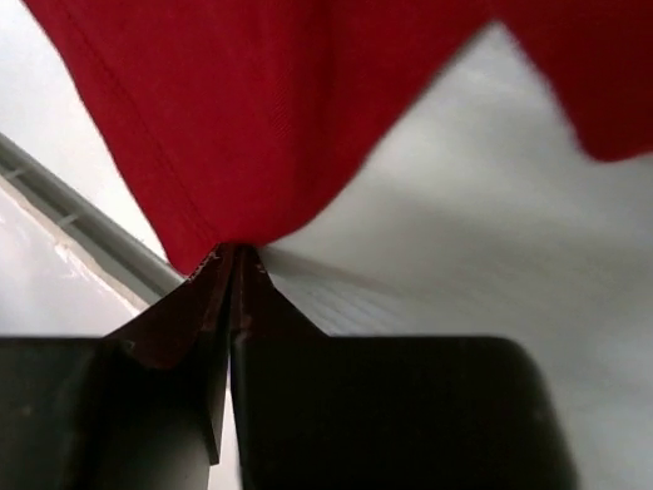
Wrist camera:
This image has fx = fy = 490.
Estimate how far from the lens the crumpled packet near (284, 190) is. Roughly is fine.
The camera can't see the crumpled packet from here.
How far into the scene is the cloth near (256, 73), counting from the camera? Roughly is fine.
0.11 m
